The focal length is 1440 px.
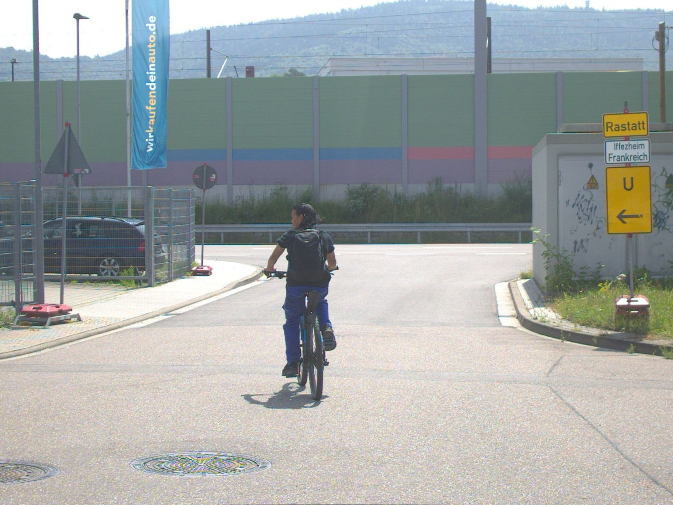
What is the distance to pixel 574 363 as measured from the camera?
51.3 ft

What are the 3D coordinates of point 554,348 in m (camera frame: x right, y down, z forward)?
(2.63, 1.15, 17.42)

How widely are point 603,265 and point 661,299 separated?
4816 millimetres

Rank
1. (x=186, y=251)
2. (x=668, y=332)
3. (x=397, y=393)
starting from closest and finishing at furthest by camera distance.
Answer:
(x=397, y=393) → (x=668, y=332) → (x=186, y=251)

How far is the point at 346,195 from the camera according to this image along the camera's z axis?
61118 millimetres

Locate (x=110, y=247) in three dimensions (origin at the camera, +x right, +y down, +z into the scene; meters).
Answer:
(-4.99, -0.11, 31.79)

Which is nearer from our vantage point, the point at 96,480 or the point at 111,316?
the point at 96,480

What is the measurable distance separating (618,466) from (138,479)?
2.94m

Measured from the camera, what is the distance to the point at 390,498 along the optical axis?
785 centimetres

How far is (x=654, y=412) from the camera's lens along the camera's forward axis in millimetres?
11605

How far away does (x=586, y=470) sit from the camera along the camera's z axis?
350 inches

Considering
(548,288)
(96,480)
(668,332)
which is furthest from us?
(548,288)

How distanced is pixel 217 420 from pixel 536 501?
3.31 metres

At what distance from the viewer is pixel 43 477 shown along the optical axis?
8389 millimetres

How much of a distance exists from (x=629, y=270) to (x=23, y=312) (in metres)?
10.7

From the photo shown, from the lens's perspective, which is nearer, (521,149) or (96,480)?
(96,480)

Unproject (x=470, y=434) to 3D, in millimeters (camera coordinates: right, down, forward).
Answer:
(938, 1272, 10139)

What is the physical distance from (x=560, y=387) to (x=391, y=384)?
156 centimetres

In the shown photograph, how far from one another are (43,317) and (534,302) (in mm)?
8578

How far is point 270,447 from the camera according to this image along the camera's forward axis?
939cm

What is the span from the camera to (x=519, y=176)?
60145 mm

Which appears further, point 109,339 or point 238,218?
point 238,218

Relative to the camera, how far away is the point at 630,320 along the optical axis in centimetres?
1861
